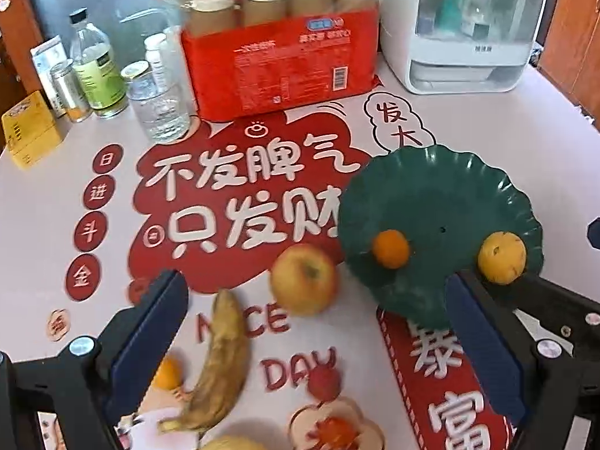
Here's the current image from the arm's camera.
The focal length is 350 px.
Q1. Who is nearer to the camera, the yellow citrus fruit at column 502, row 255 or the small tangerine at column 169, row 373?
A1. the small tangerine

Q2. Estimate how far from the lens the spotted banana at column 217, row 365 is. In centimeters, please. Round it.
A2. around 26 centimeters

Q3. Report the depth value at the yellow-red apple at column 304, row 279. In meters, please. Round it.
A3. around 0.30 meters

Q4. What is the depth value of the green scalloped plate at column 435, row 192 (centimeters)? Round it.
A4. around 41 centimeters

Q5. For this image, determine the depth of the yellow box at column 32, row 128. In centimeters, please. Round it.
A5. around 47 centimeters

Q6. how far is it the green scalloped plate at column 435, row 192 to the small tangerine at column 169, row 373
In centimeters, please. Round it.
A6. around 35 centimeters

